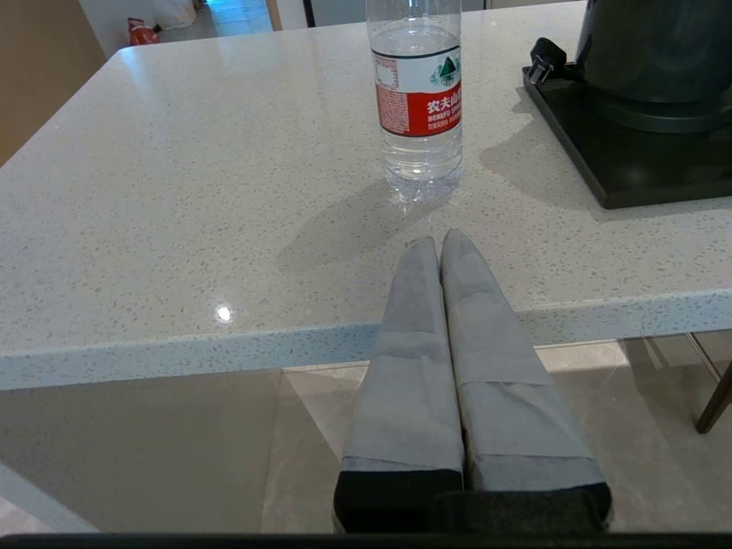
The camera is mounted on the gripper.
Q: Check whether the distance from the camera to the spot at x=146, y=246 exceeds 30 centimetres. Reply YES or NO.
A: YES
